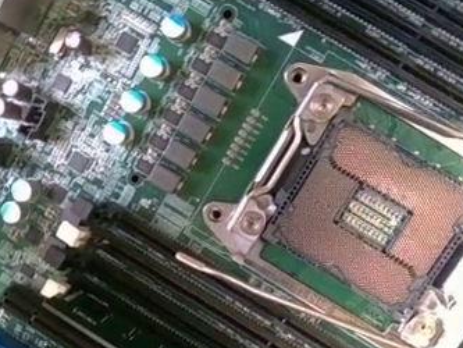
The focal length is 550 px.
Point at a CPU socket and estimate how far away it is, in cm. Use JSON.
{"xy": [370, 216], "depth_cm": 19.0}
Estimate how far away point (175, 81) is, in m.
0.19
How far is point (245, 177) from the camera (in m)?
0.20
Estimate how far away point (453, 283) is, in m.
0.18
